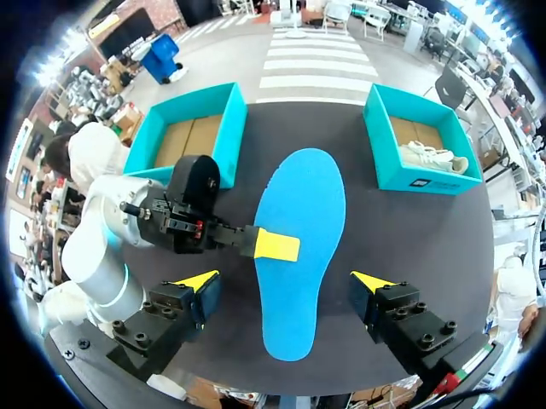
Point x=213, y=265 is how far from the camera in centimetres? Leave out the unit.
44.0
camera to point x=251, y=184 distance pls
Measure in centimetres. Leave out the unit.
48.6
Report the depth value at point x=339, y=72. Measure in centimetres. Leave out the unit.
162.3
